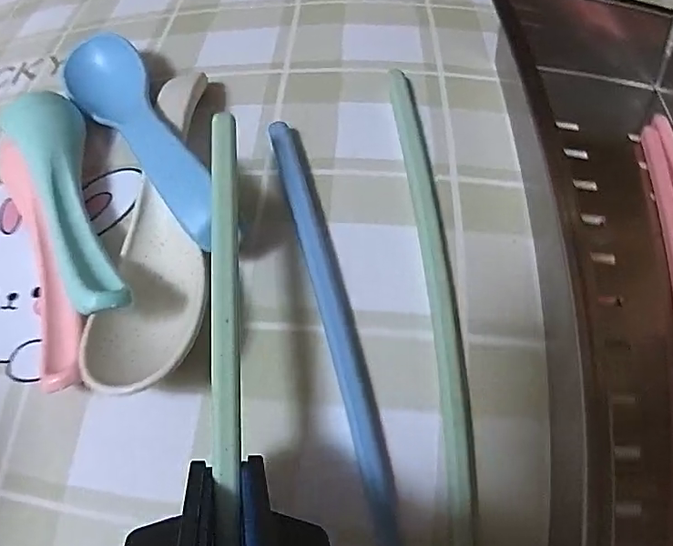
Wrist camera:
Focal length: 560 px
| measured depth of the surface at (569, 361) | 12.6 cm |
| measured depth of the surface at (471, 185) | 19.1 cm |
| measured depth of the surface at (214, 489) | 9.8 cm |
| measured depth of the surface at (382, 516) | 13.0 cm |
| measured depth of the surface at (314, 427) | 14.5 cm |
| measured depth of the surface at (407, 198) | 18.8 cm |
